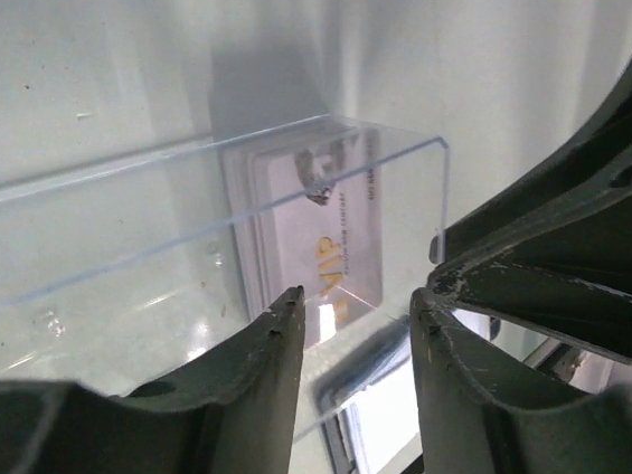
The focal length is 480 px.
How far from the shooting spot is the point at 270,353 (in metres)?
0.095

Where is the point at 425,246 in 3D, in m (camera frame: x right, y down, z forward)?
(0.068, 0.006, 0.294)

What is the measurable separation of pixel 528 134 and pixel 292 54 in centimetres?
21.2

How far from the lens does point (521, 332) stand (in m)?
0.444

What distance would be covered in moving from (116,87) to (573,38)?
1.036 feet

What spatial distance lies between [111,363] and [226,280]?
5.2 cm

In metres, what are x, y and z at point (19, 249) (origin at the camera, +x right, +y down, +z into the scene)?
(-0.090, 0.004, 0.155)

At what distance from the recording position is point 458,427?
7.9 centimetres

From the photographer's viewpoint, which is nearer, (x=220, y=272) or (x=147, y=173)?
(x=147, y=173)

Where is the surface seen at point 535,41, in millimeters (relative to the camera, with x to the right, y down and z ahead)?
(142, -127, 298)

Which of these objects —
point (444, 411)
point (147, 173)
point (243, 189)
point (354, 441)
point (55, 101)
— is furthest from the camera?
point (354, 441)

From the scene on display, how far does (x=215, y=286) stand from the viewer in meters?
0.204

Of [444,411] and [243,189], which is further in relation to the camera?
[243,189]

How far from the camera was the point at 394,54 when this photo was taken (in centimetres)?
22.6

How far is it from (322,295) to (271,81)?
89mm

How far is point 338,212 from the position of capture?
0.192 meters

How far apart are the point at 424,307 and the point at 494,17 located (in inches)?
8.51

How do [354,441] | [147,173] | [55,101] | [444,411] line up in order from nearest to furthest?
[444,411]
[55,101]
[147,173]
[354,441]

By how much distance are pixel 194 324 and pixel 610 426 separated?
0.185 meters

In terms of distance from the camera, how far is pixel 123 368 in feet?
0.625

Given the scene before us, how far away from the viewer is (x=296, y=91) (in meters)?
0.198

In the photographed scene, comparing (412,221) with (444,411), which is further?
(412,221)

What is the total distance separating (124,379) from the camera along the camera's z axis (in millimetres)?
192
